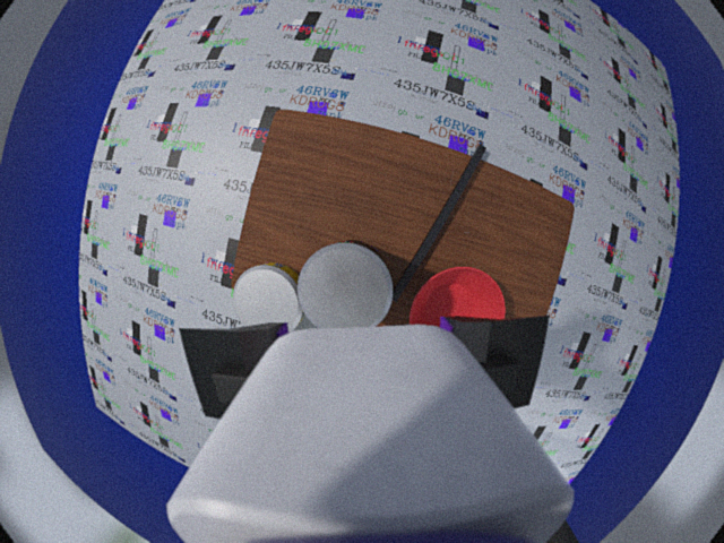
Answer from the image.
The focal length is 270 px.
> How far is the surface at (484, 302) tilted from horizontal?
About 56 deg.
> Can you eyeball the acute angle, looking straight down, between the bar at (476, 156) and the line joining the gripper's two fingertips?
About 57 deg.
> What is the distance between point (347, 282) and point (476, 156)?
About 216 mm.
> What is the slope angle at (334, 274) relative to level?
About 0 deg.
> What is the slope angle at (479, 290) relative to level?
About 55 deg.
